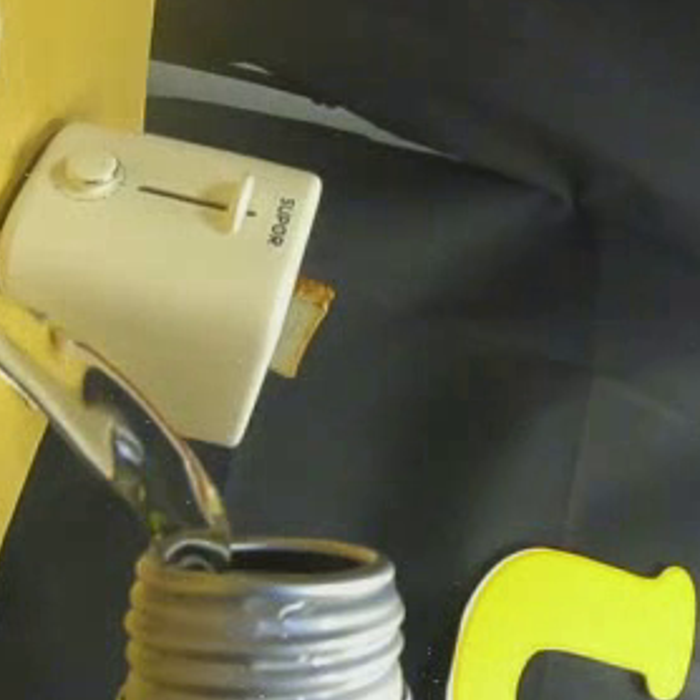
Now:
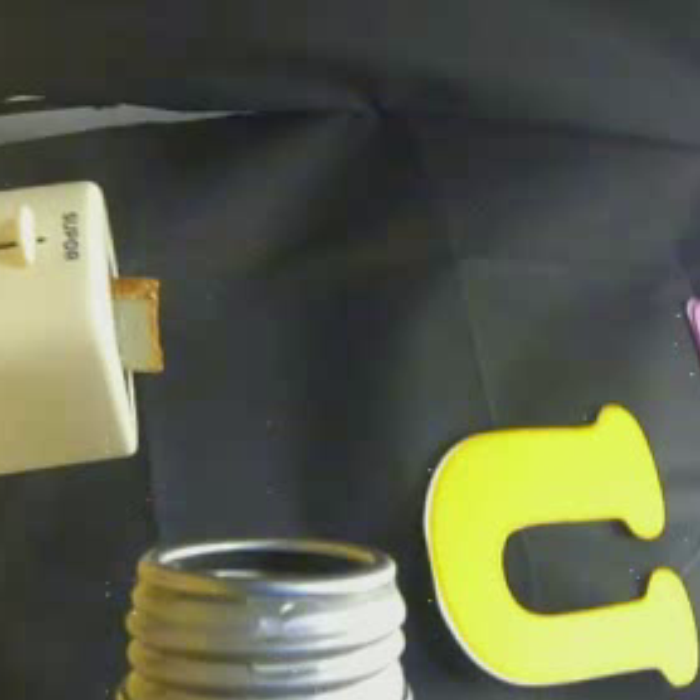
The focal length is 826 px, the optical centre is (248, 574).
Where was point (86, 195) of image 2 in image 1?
[310, 187]
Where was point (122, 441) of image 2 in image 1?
[231, 433]
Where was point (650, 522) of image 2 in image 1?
[668, 686]
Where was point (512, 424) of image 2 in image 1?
[580, 550]
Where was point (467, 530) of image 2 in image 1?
[499, 635]
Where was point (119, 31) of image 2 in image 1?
[385, 47]
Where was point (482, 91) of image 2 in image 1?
[687, 224]
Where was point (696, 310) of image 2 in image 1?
out of view
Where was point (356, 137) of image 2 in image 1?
[553, 225]
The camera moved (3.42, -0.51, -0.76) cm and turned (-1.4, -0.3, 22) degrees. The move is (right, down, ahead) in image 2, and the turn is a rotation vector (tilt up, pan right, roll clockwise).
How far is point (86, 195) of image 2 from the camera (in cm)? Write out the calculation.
Same point in image 1: (310, 187)
Lens distortion: too large to triangulate
Estimated depth ~ 40.7 cm
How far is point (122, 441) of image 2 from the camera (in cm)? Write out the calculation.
Same point in image 1: (231, 433)
Lens distortion: too large to triangulate
Estimated depth ~ 52.2 cm
